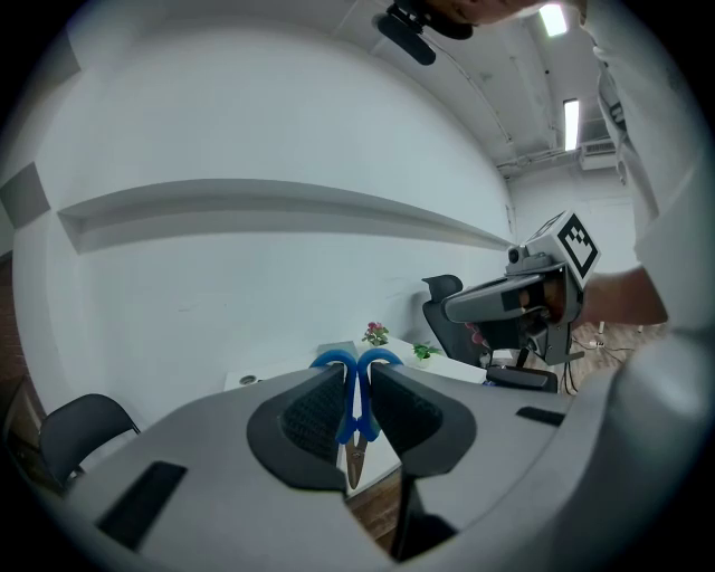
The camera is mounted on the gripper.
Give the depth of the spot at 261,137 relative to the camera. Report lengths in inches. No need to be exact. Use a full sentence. The spot at 261,137 is at a depth of 18 inches.
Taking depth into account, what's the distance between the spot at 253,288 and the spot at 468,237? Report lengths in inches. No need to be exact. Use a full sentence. The direct distance between the spot at 253,288 and the spot at 468,237 works out to 80 inches.
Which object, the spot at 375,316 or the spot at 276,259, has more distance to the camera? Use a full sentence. In terms of distance to the camera, between the spot at 375,316 and the spot at 276,259 the larger belongs to the spot at 375,316.
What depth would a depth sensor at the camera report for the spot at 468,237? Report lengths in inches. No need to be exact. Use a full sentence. From where the picture was taken, the spot at 468,237 is about 65 inches away.
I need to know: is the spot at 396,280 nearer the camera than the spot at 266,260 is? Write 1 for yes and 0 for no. 0
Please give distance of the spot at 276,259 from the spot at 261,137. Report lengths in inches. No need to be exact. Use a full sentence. The segment joining the spot at 276,259 and the spot at 261,137 has a length of 19 inches.
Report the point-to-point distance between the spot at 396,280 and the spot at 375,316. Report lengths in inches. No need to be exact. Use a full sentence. As the crow flies, the spot at 396,280 to the spot at 375,316 is 10 inches.
